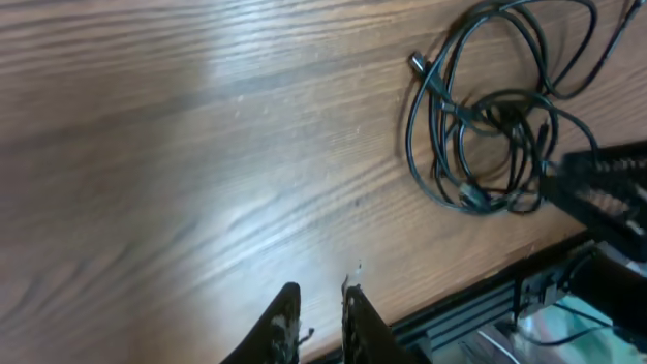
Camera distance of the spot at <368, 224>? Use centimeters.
32.1 centimeters
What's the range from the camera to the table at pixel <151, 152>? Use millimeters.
235 millimeters
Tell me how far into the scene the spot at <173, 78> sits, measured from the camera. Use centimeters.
22.3 centimeters
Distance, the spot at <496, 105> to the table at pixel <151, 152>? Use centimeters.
30.1 centimeters
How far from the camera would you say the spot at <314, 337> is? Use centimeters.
35.1 centimeters
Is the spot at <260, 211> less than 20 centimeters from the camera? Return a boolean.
False
